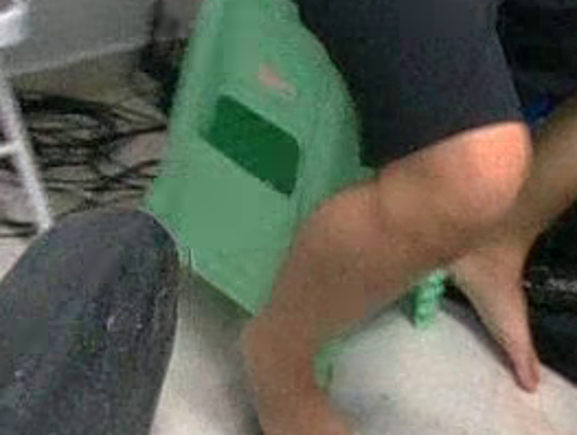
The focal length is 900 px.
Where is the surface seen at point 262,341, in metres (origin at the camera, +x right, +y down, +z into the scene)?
(-0.025, 0.132, 0.956)

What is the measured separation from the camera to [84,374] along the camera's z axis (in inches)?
2.95

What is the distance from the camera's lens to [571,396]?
1.20 metres

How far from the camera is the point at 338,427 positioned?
1025 millimetres

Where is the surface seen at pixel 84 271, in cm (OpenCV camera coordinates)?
(-1.8, 0.5, 8.3)

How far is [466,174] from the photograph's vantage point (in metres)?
0.73

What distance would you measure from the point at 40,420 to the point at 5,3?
107.2cm

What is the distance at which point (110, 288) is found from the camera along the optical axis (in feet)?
0.27

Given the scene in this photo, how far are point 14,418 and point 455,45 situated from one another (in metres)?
0.73

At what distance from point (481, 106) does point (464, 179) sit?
0.221 feet

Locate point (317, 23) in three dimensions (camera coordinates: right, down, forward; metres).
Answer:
(0.028, -0.179, 0.831)

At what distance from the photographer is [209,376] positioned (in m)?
1.13

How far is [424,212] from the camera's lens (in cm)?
75.0

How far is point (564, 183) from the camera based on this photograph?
1027 millimetres

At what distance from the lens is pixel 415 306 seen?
1.24 meters

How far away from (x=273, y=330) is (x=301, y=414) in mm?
118
